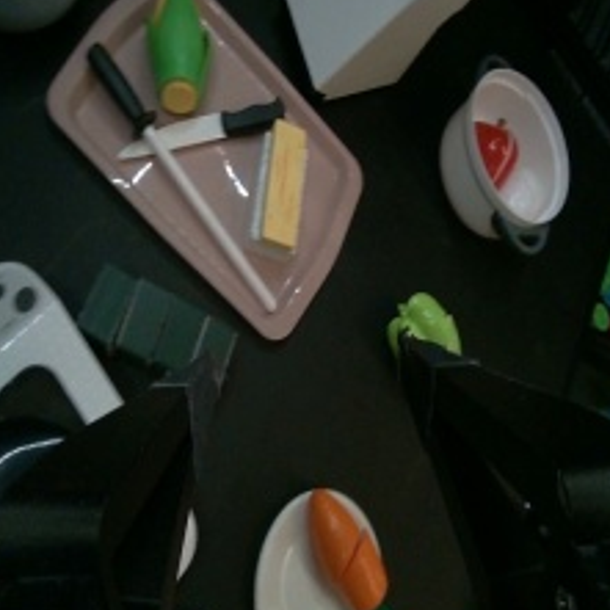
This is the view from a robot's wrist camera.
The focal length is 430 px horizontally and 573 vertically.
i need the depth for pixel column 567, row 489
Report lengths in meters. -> Approximately 0.073m
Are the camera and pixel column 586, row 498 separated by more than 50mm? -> Yes
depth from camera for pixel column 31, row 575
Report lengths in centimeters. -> Approximately 6.7cm
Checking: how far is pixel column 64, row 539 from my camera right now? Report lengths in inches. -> Approximately 2.7in
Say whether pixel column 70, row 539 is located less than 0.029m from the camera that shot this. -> No
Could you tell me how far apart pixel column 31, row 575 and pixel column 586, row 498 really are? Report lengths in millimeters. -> Approximately 91mm
